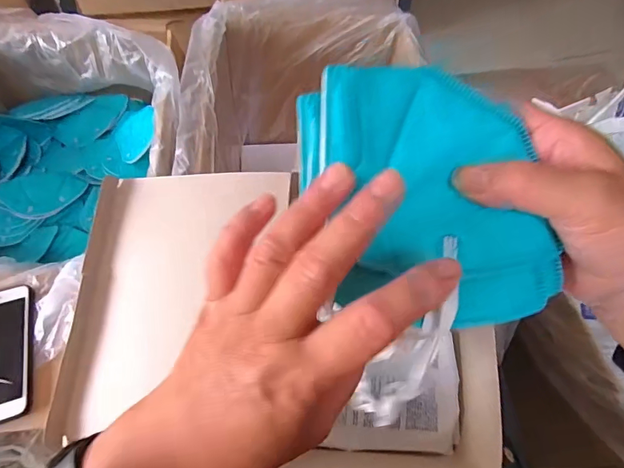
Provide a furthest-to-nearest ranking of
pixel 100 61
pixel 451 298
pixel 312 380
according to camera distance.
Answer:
pixel 100 61 → pixel 451 298 → pixel 312 380

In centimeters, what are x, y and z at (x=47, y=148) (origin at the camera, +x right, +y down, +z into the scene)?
(-55.9, -18.1, 84.7)

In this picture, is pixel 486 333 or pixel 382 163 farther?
pixel 486 333

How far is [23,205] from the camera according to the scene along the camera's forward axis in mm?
708

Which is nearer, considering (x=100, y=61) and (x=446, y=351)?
(x=446, y=351)

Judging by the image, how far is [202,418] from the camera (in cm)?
17.5

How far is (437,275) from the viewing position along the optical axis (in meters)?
0.164

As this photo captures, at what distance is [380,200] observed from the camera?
0.160 meters

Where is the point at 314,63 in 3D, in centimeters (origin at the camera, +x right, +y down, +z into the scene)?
(0.6, -40.8, 95.8)

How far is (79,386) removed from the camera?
36.8 centimetres

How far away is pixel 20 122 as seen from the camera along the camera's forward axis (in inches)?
34.15

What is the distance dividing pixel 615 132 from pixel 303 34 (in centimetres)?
63.9

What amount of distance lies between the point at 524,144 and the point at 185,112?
593mm

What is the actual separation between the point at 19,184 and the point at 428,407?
794 mm

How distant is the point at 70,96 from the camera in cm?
91.9

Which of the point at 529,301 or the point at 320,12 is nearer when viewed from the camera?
the point at 529,301

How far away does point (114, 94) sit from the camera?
0.927 meters

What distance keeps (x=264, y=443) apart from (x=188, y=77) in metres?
0.711

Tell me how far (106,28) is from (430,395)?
83.0 cm

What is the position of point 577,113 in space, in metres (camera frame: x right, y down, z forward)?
(0.465, -0.212, 0.702)

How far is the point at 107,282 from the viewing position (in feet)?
1.287

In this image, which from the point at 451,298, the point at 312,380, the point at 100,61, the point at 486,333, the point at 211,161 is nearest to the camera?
the point at 312,380

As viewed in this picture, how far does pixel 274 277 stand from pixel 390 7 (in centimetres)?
93.4
